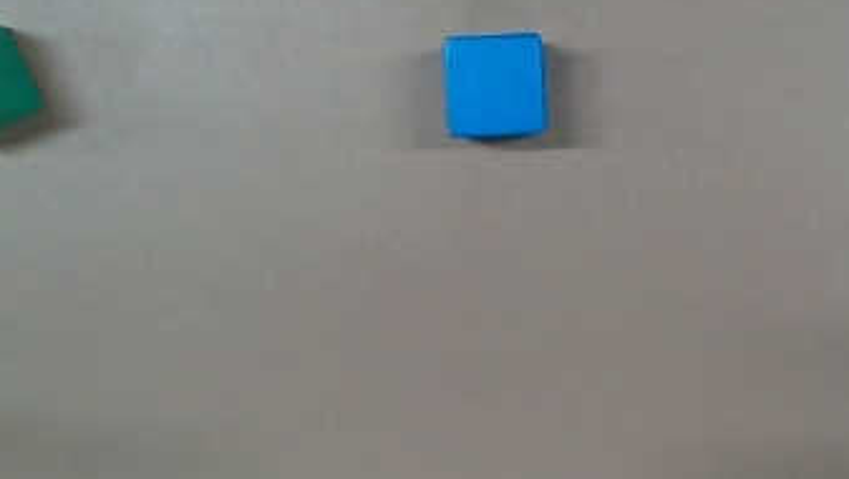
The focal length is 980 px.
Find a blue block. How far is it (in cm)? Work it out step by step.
Pixel: (492, 69)
Edges: (495, 34), (495, 137)
Size in the image = 137 - 34 = 103 px
Actual size ≈ 4.9 cm
Distance from the camera = focal length · actual size / size in the image = 980 · 4.9 / 103 = 46.6 cm
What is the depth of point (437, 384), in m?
0.56
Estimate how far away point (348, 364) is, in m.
0.56
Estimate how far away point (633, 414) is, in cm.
56.3
